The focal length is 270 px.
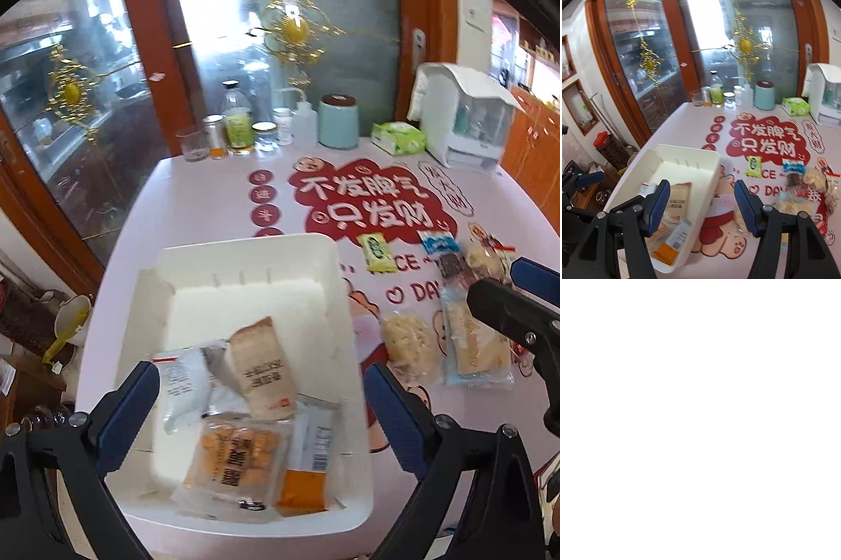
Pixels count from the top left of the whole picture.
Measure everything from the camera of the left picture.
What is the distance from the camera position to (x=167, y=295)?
358mm

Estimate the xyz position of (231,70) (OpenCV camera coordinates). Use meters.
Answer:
(-0.111, -0.537, 0.511)

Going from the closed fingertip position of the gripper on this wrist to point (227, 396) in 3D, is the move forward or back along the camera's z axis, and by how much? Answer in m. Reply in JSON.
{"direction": "forward", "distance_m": 0.129}

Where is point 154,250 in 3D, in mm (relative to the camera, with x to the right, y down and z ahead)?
(-225, -55, 439)

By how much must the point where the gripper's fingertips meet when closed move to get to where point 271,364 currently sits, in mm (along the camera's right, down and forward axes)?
(2, 58, 169)

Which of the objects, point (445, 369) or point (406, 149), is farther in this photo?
point (406, 149)

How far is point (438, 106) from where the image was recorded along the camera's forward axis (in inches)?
18.74

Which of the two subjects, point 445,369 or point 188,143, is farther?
point 188,143

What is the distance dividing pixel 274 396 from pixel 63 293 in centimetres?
136.5

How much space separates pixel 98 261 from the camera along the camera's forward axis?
101.3 cm

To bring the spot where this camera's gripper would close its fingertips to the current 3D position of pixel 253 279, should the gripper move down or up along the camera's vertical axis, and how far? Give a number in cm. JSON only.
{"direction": "up", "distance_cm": 4.1}

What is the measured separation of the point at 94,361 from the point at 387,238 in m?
0.512

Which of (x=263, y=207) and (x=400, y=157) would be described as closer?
(x=263, y=207)

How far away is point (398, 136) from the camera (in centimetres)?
55.3

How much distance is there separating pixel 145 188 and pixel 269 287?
1.469ft

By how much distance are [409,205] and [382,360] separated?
13.01 inches

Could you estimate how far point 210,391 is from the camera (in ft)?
0.830

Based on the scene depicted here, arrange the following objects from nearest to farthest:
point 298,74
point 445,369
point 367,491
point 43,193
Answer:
point 367,491 → point 445,369 → point 298,74 → point 43,193

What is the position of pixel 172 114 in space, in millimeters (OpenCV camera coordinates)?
(-271, -445, 562)

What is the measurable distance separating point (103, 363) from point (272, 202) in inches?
15.99

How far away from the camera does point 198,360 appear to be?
265mm

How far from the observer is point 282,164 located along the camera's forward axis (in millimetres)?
580

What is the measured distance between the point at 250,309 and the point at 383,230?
0.267m

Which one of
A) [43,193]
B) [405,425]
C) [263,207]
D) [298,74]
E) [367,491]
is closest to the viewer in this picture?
[405,425]

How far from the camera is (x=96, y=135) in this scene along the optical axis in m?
0.582

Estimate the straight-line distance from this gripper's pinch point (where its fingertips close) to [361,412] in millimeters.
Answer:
126

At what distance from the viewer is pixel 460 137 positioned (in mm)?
474
